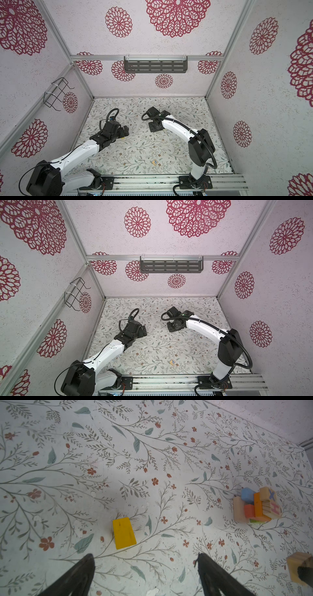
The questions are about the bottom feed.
How far left or right should I steer the arm to line up with the tower at (256, 505)?
Answer:
About 26.4 centimetres to the right, I think.
Can you confirm the yellow block at (124, 533) lies to the right of the end effector?
Answer:
No.
Teleop check — nudging the hand 3 centimetres forward, would it still be short of the yellow block at (124, 533)?
Answer:
Yes.
In the direction the gripper is pointing, how far off is the tower at (256, 505)?
Answer:
Around 16.0 centimetres to go.
